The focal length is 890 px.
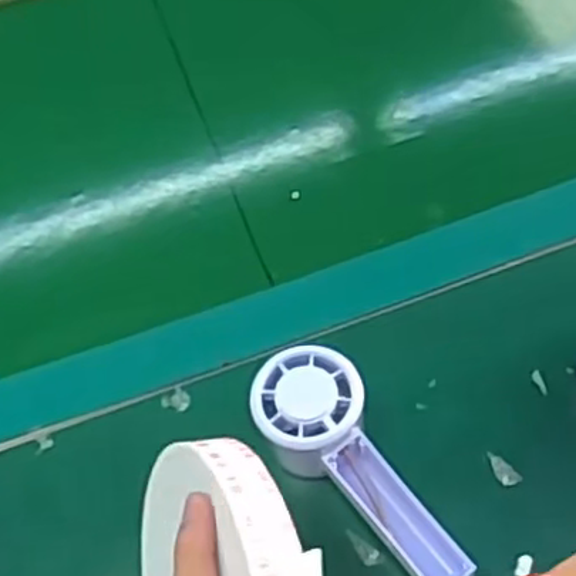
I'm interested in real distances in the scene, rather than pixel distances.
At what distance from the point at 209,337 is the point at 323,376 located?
0.351 ft

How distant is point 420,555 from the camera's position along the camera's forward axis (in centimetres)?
43.7

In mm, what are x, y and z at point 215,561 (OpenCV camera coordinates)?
(-25, 94, 299)

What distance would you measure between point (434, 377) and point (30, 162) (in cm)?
118.0

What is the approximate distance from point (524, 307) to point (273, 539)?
0.282 meters

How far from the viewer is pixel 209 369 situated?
53.8cm

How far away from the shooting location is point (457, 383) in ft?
1.680

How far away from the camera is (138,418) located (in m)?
0.529

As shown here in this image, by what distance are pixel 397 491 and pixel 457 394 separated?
0.283 ft

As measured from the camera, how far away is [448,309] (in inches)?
20.69

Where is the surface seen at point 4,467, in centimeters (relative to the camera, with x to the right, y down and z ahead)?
(-16.0, 10.4, 52.4)

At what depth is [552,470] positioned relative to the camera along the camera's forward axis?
48.0 cm

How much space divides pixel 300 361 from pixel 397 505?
0.299 feet

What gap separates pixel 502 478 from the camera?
48.1 centimetres

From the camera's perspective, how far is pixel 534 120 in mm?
635

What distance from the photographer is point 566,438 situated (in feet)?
1.603

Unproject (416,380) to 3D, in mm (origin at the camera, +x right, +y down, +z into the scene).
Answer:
(76, 55, 516)
